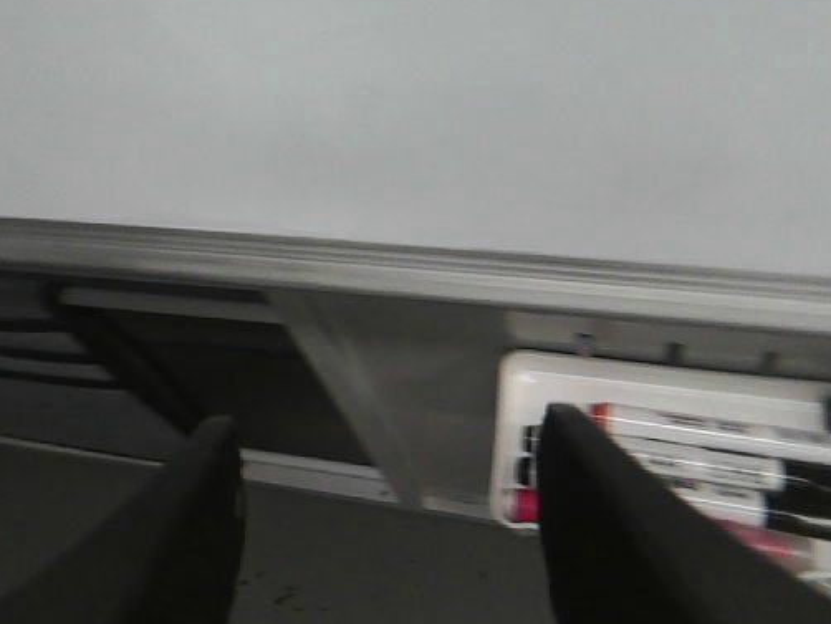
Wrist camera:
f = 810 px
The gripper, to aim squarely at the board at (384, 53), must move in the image up.
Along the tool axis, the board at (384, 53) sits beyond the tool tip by 0.157 metres.
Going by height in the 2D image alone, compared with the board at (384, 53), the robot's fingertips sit lower.
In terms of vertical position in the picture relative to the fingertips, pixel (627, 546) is further down.
